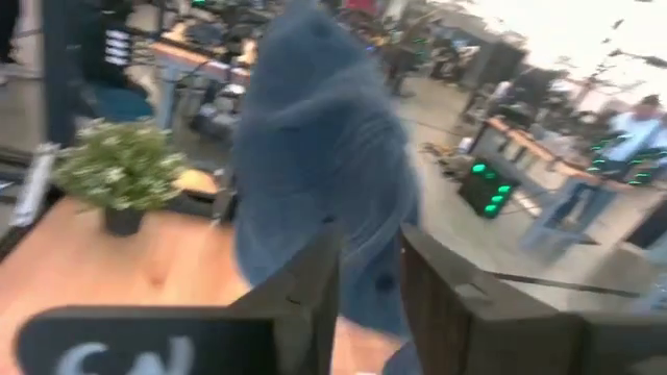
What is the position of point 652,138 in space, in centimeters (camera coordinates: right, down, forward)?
(288.7, -43.7, 300.0)

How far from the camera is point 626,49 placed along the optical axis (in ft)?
10.64

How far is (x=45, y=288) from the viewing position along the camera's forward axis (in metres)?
0.51

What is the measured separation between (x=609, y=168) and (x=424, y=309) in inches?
155.83

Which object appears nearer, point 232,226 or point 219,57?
point 232,226

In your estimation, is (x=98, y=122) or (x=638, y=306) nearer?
(x=98, y=122)

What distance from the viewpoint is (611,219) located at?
4.33 metres

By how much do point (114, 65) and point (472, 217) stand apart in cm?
322.9

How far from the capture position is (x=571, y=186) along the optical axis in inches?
115.50

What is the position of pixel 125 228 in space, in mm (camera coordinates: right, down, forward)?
(-393, 80, 637)

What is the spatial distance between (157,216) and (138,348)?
2.548 ft

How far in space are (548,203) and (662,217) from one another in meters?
2.02

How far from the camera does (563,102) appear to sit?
3.37 m

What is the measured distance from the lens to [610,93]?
3327 mm

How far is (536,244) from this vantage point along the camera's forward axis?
3.38m

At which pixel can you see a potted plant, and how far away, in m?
(121,167), 0.537 m

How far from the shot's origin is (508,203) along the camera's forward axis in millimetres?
3639

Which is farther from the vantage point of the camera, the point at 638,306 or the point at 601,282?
the point at 601,282
